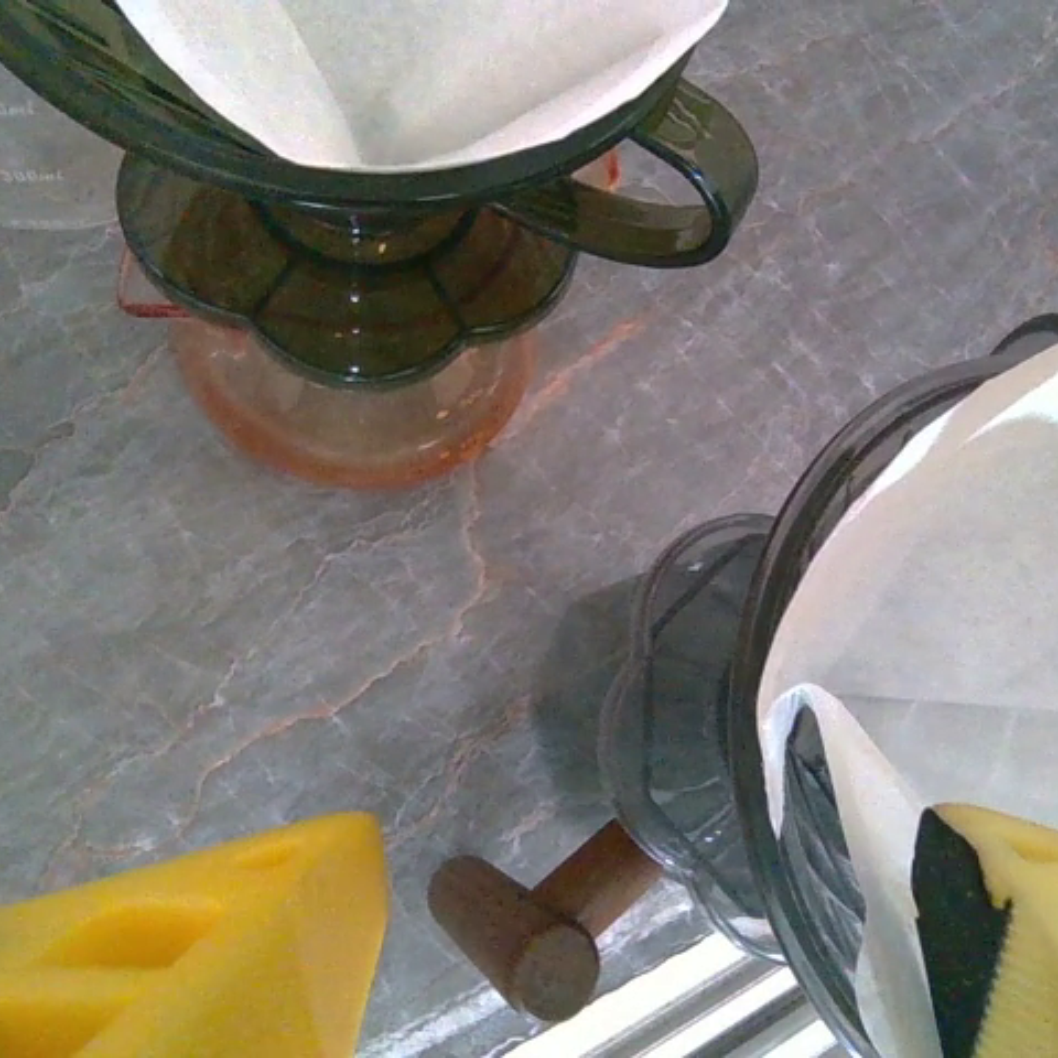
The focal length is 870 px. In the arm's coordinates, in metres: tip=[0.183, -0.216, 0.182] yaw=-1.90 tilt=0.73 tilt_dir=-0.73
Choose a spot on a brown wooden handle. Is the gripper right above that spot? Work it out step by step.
Brown wooden handle: pixel (527, 929)
Going straight down, the gripper lands at: (464, 766)
Offset right in the image ≈ 0.004 m
Offset up in the image ≈ -0.027 m
Image right, in the arm's axes = (cos(yaw), sin(yaw)) = (cos(-1.90), sin(-1.90)) = (-0.323, -0.946)
Image up, in the arm's axes = (-sin(yaw), cos(yaw)) = (0.946, -0.323)
Move = offset right · image right + offset up · image up = 0.004 · (-0.323, -0.946) + (-0.027) · (0.946, -0.323) = (-0.027, 0.005) m
Target = tip + move = (0.183, -0.216) + (-0.027, 0.005) = (0.156, -0.211) m
Distance to move = √((-0.027)² + 0.005²) = 0.027 m
Lined up (within 0.02 m)? 0.027 ≥ 0.02, so no
